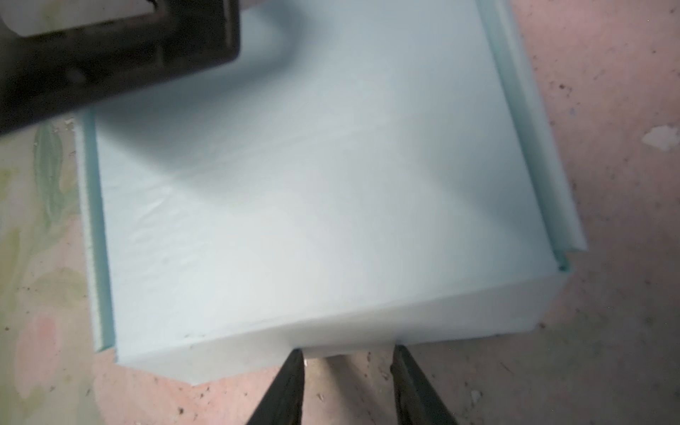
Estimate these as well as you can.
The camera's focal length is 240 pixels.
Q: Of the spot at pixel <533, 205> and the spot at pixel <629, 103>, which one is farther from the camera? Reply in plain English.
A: It would be the spot at pixel <629, 103>.
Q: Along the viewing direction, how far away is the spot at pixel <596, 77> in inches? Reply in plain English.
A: That's 4.1 inches.
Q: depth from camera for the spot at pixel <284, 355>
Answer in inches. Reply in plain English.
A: It's about 3.8 inches away.
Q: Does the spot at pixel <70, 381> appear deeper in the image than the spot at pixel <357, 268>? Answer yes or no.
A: Yes.
